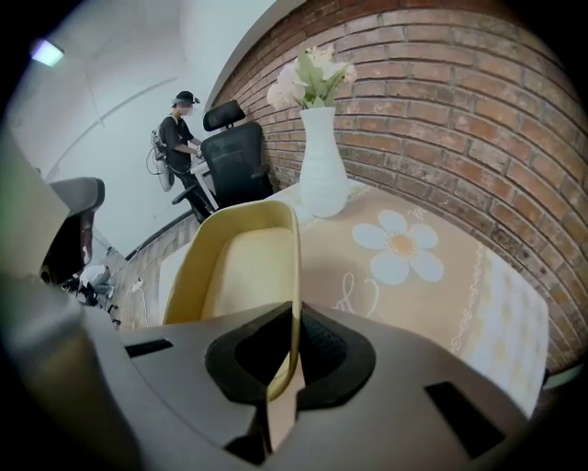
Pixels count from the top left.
Please identify which of the spot at pixel (327, 221) and the container at (241, 268) is nearest the camera.
[A] the spot at pixel (327, 221)
[B] the container at (241, 268)
Answer: [B]
I wonder if the spot at pixel (222, 178) is further away from the camera than the spot at pixel (378, 247).
[A] No
[B] Yes
Answer: [B]
Distance of the spot at pixel (222, 178) relative to the container at (241, 268)?
[A] 44.6 inches
[B] 26.1 inches
Answer: [A]
So how far away from us is the spot at pixel (339, 157) in this picture?
[A] 8.7 inches
[B] 17.8 inches
Answer: [A]
Of the two, the spot at pixel (392, 199) and the spot at pixel (409, 291), which is closest to the camera?
[A] the spot at pixel (392, 199)
[B] the spot at pixel (409, 291)
Answer: [B]
